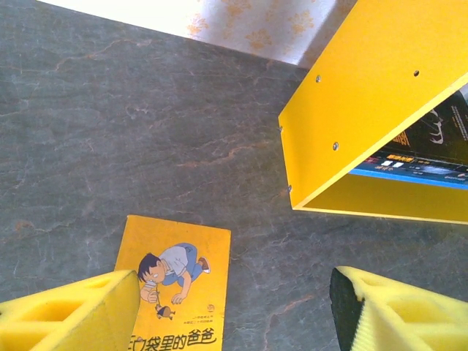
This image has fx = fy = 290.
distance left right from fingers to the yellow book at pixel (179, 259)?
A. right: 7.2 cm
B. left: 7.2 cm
B. left: 7.2 cm

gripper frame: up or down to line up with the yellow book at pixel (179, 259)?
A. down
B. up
A. down

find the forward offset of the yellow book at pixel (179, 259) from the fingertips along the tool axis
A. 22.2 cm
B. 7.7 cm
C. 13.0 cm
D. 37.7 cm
A. 22.2 cm

